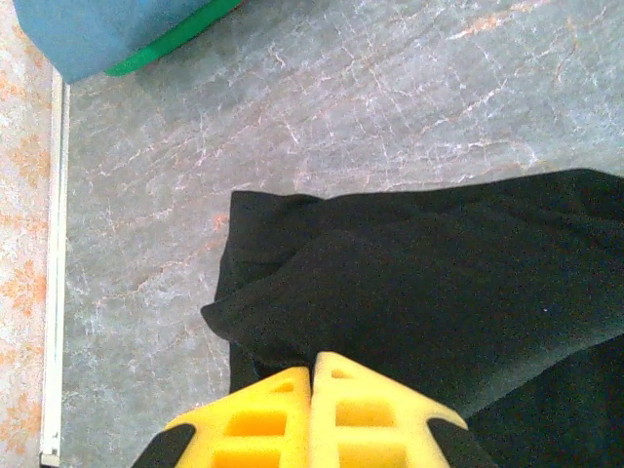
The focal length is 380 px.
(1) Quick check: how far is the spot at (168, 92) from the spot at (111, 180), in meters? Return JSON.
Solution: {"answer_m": 0.097}
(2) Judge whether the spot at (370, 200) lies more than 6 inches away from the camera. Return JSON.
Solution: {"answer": true}
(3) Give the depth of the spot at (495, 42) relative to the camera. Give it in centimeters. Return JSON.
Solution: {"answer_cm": 25.6}
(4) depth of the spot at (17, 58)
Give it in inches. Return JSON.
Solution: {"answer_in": 16.4}
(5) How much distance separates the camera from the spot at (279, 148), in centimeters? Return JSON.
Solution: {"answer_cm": 30.1}
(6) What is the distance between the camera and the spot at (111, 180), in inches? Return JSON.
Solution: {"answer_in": 13.9}
